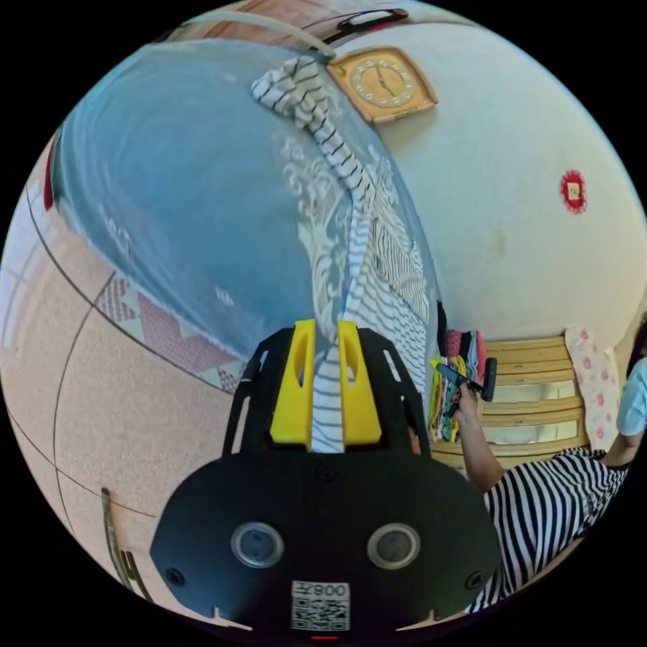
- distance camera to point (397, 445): 0.058 meters
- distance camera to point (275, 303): 0.189 meters
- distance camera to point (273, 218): 0.184 meters
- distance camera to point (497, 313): 1.330 meters
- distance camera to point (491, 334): 1.594 meters
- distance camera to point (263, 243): 0.176 meters
